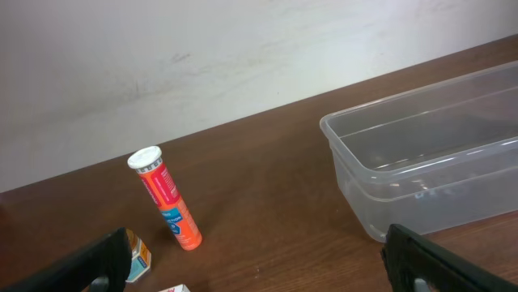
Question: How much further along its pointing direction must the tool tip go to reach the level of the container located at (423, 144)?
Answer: Around 24.4 centimeters forward.

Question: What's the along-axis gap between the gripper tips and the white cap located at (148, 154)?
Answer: Approximately 16.1 centimeters.

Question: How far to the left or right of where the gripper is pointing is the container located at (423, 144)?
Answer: About 21.9 centimeters to the right, I think.

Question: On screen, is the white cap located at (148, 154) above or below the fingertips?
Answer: The white cap located at (148, 154) appears above the fingertips in the frame.

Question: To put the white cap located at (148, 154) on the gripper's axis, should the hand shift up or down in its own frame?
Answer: Move down.

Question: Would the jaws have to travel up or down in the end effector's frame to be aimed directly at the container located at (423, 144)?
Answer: Go down.

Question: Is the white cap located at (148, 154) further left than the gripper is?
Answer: yes

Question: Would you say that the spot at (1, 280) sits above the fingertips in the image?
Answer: No.

